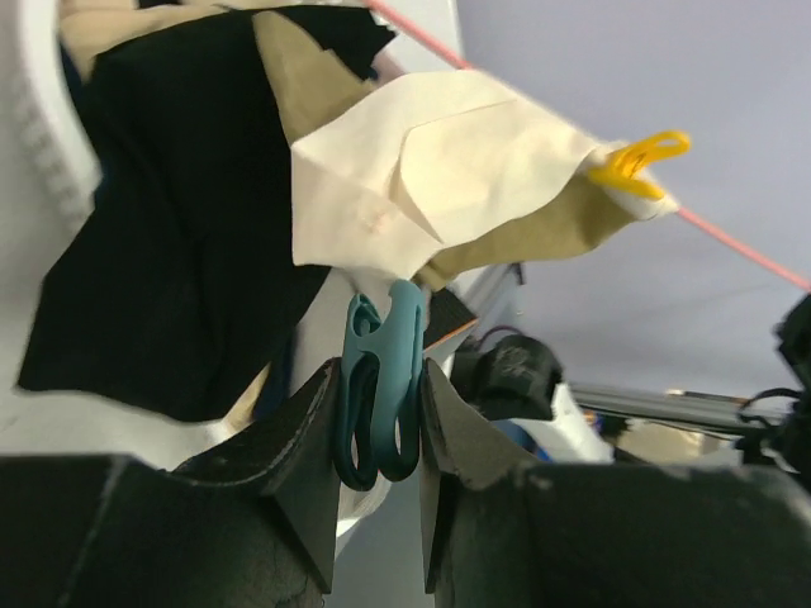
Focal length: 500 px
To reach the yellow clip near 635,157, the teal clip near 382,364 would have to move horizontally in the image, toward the right.
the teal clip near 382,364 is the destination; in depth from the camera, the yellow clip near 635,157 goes closer
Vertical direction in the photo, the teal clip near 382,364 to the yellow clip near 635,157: up.
